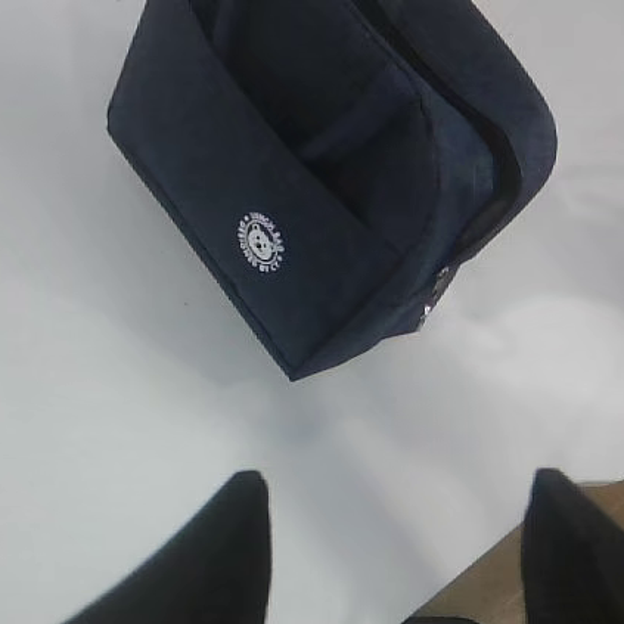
If I rotate the picture 270 degrees clockwise, is the gripper above or below the logo? above
In the camera's view, which direction should the gripper travel to get farther from the logo, left or right? right
